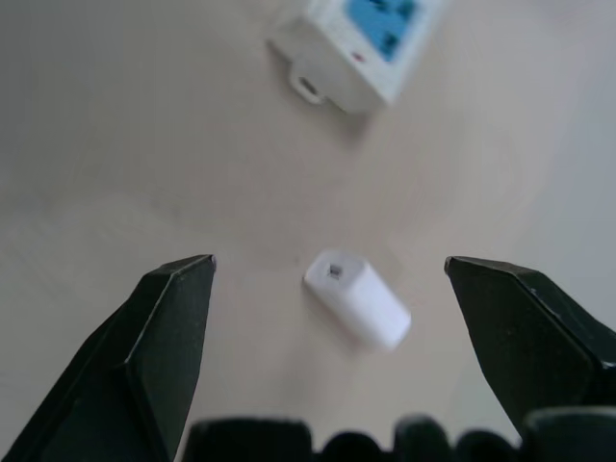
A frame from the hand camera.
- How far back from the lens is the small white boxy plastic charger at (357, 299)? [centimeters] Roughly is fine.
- About 19 centimeters.
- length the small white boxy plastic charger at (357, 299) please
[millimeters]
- About 65 millimeters.
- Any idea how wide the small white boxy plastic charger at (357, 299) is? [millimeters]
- About 32 millimeters.
